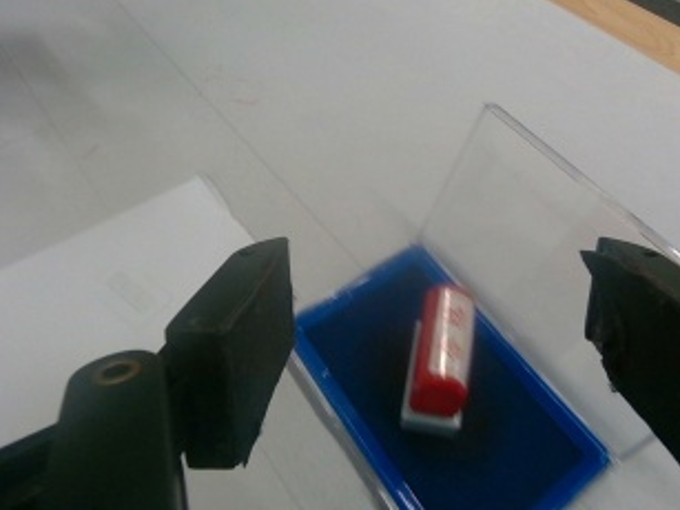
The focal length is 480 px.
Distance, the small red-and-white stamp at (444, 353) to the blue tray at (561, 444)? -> ~7.9 centimeters
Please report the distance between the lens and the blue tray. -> About 20.0 centimeters.
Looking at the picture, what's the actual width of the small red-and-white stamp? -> About 2.2 centimeters.
